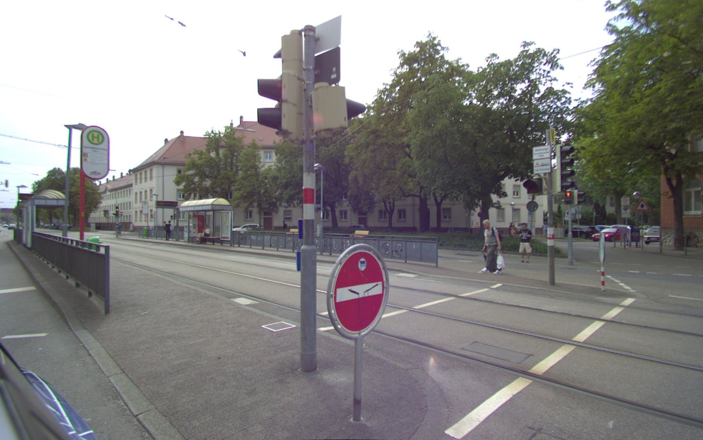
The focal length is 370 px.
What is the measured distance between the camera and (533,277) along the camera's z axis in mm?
9749

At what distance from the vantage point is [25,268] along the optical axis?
1066 centimetres

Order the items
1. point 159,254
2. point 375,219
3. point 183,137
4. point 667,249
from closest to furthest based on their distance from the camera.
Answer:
point 159,254 → point 667,249 → point 375,219 → point 183,137

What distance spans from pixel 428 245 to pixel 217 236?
53.7ft

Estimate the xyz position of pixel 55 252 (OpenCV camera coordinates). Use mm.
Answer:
(-7738, 859, 9744)

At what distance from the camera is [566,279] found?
937 centimetres

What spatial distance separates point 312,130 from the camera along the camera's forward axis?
350 centimetres

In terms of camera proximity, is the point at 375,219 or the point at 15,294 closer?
the point at 15,294

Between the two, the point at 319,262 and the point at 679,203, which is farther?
the point at 679,203

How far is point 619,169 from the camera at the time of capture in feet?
81.0

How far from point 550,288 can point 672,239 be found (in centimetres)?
2513

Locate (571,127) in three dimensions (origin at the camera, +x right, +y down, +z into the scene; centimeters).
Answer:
(1158, -455, 1879)

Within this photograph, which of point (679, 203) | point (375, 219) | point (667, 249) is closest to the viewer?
point (667, 249)

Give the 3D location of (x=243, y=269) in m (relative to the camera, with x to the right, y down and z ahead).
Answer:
(-3.17, 1.53, 11.32)

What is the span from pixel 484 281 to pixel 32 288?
10229 millimetres

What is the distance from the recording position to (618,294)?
742 cm

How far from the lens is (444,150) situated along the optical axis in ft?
62.0

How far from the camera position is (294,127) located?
11.2ft

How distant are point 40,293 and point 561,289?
10720mm

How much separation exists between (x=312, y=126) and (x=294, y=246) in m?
15.3

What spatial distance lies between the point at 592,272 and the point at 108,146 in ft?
46.7

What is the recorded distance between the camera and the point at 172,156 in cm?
5564
